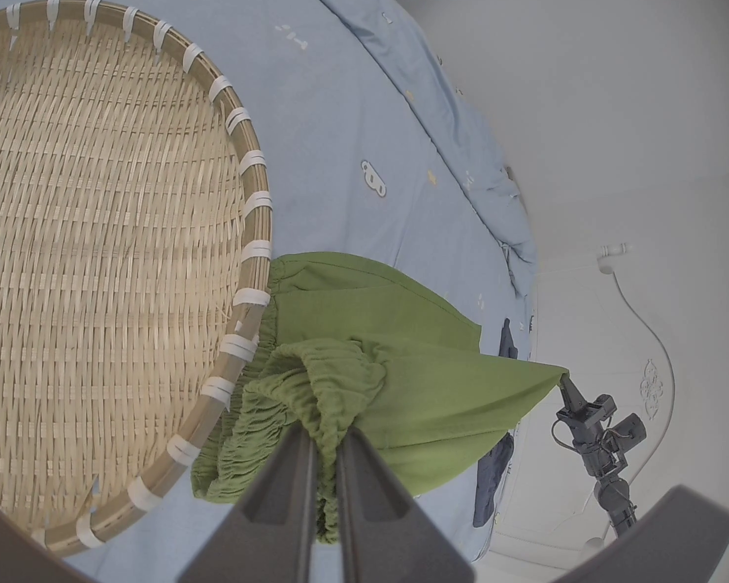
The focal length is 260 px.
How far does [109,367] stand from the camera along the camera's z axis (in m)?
0.092

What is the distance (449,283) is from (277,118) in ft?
1.215

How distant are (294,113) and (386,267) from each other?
0.639ft

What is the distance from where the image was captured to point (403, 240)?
349 mm

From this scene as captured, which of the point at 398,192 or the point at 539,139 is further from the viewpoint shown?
the point at 539,139

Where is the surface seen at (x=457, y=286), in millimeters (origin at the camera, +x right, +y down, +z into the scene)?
(178, -9, 479)

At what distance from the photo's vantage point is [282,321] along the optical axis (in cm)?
18.1

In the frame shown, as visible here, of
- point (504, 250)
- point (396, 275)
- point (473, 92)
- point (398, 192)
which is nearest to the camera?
point (396, 275)

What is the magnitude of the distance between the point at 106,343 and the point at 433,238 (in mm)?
431

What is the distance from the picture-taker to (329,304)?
0.710ft

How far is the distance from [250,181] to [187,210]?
0.052m

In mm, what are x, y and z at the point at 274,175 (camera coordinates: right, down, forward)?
(-77, -104, 205)

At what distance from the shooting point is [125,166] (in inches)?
4.25

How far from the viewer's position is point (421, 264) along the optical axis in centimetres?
38.0

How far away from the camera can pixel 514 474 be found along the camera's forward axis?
80.4cm

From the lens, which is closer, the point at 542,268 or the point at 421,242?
the point at 421,242

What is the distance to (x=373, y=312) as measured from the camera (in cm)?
25.6

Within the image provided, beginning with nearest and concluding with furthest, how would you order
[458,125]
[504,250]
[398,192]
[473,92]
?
[398,192]
[458,125]
[504,250]
[473,92]

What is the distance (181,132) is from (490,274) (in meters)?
0.722

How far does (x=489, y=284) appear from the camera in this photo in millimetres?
658

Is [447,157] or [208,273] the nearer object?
[208,273]

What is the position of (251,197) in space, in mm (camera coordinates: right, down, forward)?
(-56, -49, 117)

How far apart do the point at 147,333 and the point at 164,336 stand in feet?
0.033
